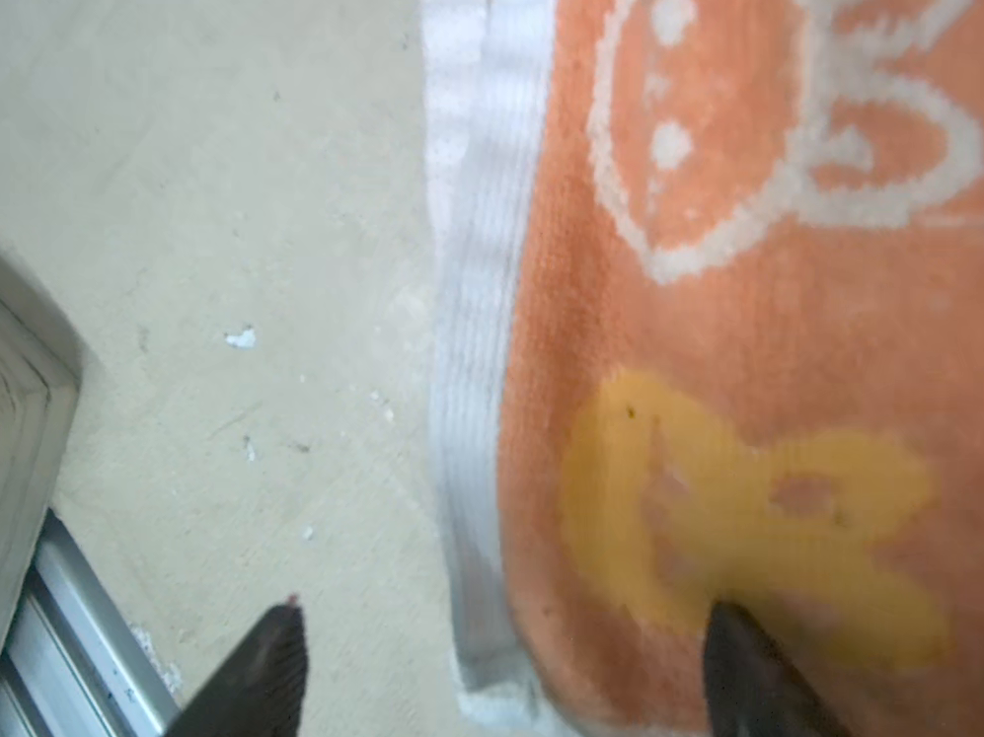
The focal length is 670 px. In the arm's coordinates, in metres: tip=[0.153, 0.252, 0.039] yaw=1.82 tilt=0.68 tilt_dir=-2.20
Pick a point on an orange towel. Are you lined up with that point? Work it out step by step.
Orange towel: pixel (946, 60)
Going straight down, the gripper lands at: (542, 606)
Offset right in the picture ≈ 0.057 m
Offset up in the picture ≈ 0.076 m
Picture right, in the arm's axes = (cos(yaw), sin(yaw)) = (cos(1.82), sin(1.82)) = (-0.247, 0.969)
Picture up, in the arm's axes = (-sin(yaw), cos(yaw)) = (-0.969, -0.247)
Move = offset right × picture right + offset up × picture up = 0.057 × (-0.247, 0.969) + 0.076 × (-0.969, -0.247) = (-0.088, 0.036) m
New position = tip + move = (0.153, 0.252) + (-0.088, 0.036) = (0.065, 0.288) m
Distance to move = √((-0.088)² + 0.036²) = 0.095 m
Lined up (within 0.02 m)? 0.095 ≥ 0.02, so no
